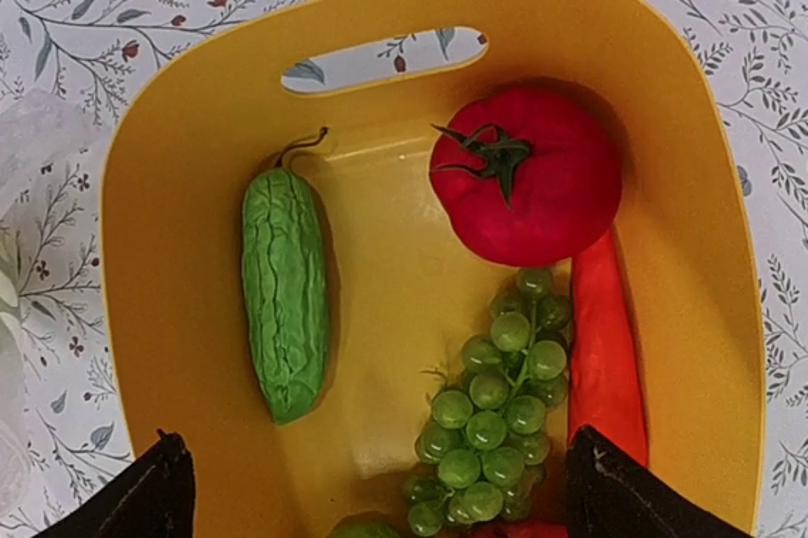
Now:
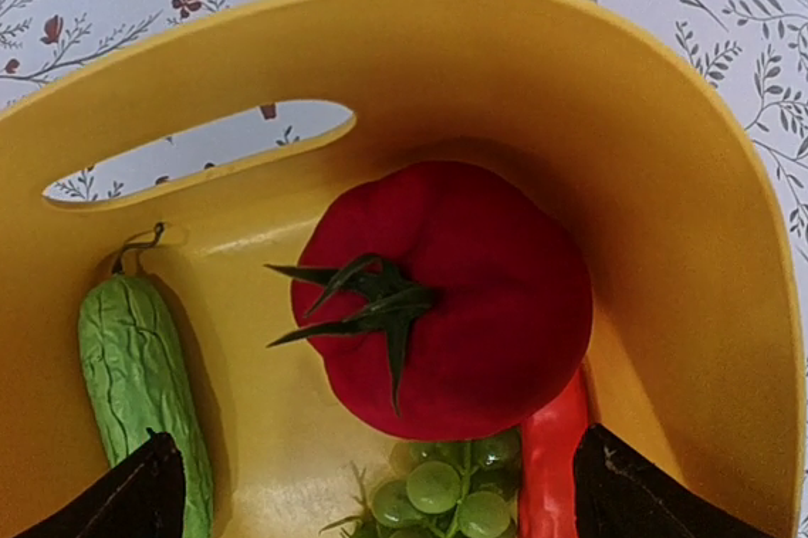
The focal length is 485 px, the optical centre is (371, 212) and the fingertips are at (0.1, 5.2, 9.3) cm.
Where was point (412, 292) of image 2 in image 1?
[517, 140]
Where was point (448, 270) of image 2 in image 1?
[538, 136]
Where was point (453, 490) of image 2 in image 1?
[526, 331]
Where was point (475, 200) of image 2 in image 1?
[552, 103]
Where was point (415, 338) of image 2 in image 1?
[517, 174]
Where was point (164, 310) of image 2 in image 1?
[312, 197]
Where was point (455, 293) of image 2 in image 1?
[543, 151]
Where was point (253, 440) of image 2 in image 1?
[364, 309]
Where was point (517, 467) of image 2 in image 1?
[569, 329]
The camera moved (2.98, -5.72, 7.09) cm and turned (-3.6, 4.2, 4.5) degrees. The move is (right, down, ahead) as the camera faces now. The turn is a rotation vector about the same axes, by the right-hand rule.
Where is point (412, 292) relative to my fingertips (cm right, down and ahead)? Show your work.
Same point in image 1: (517, 140)
Lens distortion: small
Corrected for the turn = (517, 140) rotated by (3.6, -4.2, -4.5) degrees = (473, 100)
Disparity in y = 100 - 292 = -192 px
Pixels from centre = 100 - 212 = -112 px
Depth = (focal length * move down - pixels from centre * move ahead) / disparity = (485 * (-5.72) - (-112) * 7.09) / (-192) = (-2774.2 - (-794.08)) / (-192) = -1980.12 / (-192) = 10.3 cm
Right of the camera = (x - centre x) * depth / focal length = (412 - 371) * 10.3 / 485 = 0.9 cm
Down from the camera = (y - centre y) * depth / focal length = (292 - 212) * 10.3 / 485 = 1.7 cm
Offset = (right, down, depth) - fingertips = (0.9, 1.7, 10.3) - (0.1, 5.2, 9.3) = (0.8, -3.5, 1.0) cm
Between the fingers? no
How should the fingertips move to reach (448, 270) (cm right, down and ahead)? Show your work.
Same point in image 1: (538, 136)
Lens distortion: small
Corrected for the turn = (538, 136) rotated by (3.6, -4.2, -4.5) degrees = (493, 95)
Disparity in y = 95 - 270 = -175 px
Pixels from centre = 95 - 212 = -117 px
Depth = (focal length * move down - pixels from centre * move ahead) / disparity = (485 * (-5.72) - (-117) * 7.09) / (-175) = (-2774.2 - (-829.53)) / (-175) = -1944.67 / (-175) = 11.1 cm
Right of the camera = (x - centre x) * depth / focal length = (448 - 371) * 11.1 / 485 = 1.8 cm
Down from the camera = (y - centre y) * depth / focal length = (270 - 212) * 11.1 / 485 = 1.3 cm
Offset = (right, down, depth) - fingertips = (1.8, 1.3, 11.1) - (0.1, 5.2, 9.3) = (1.7, -3.9, 1.8) cm
Between the fingers? no
